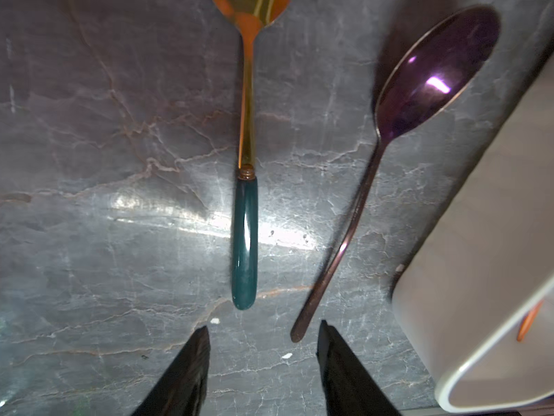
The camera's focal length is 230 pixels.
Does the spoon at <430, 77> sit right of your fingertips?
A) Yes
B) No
A
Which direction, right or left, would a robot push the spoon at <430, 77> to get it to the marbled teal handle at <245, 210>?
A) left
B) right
A
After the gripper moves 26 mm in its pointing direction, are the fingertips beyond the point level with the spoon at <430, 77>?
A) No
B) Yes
A
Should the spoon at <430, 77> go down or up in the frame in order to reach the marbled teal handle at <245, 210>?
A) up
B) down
B
